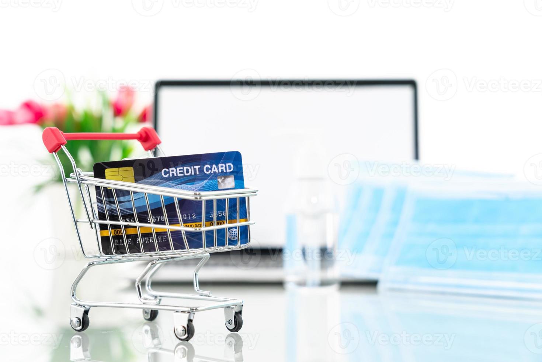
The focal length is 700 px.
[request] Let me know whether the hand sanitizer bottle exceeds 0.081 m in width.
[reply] No
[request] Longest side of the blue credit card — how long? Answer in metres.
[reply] 0.096 m end to end.
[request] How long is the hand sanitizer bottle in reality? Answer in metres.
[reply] It measures roughly 0.126 m.
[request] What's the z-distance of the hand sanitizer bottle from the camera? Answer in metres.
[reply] The camera is 0.616 m from the hand sanitizer bottle.
